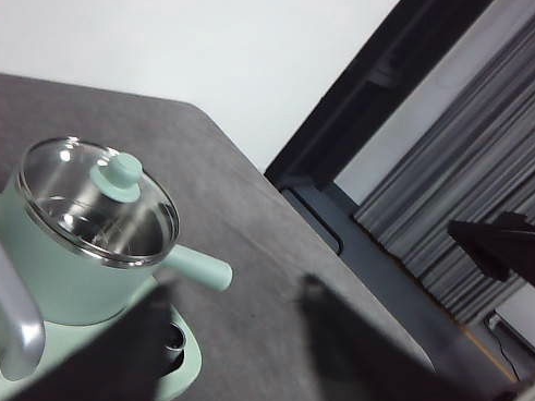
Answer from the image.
Query: Could you tell me how long the lid near (89, 193) is in the real world? [mm]
Result: 153
Query: So how far away from us is the lid near (89, 193) in this picture? [mm]
Result: 437
